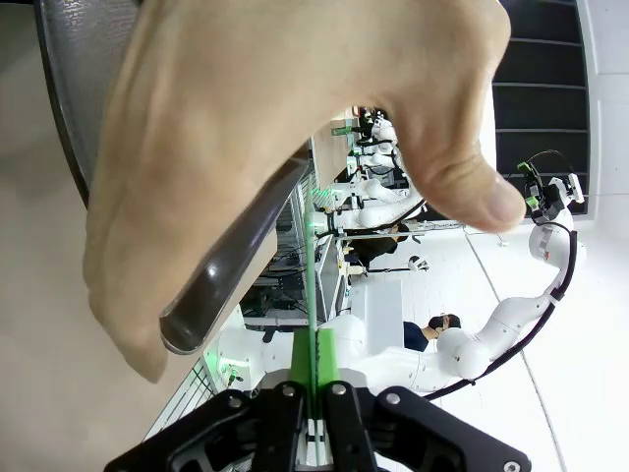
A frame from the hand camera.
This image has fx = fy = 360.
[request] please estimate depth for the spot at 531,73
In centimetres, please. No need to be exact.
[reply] 471 centimetres
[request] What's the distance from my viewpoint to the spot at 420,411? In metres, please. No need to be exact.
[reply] 0.09 metres
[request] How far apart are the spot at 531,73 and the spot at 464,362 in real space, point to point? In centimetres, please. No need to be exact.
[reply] 595 centimetres
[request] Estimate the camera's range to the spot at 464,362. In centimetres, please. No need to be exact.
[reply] 79 centimetres
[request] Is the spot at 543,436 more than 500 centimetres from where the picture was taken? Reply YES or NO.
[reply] NO
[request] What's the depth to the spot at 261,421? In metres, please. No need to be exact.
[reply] 0.09 metres
